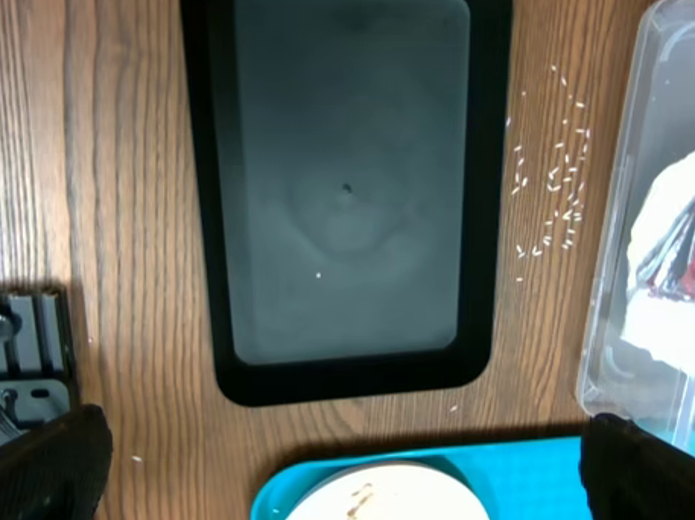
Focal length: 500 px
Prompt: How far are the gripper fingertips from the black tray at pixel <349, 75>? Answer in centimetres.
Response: about 26.7 centimetres

